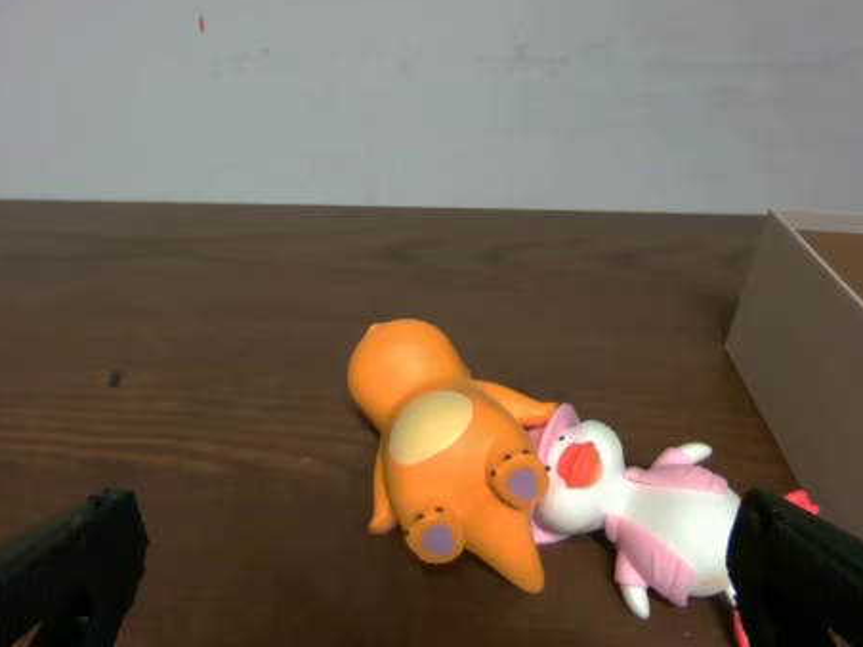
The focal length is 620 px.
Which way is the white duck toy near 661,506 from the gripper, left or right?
right
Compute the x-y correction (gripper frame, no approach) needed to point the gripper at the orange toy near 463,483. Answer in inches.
right 0.6, then down 3.9
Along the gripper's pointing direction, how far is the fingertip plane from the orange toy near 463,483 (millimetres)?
118
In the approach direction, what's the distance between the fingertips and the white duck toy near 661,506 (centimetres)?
12.4
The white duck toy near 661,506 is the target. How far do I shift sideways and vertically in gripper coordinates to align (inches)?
right 3.9, then down 4.6
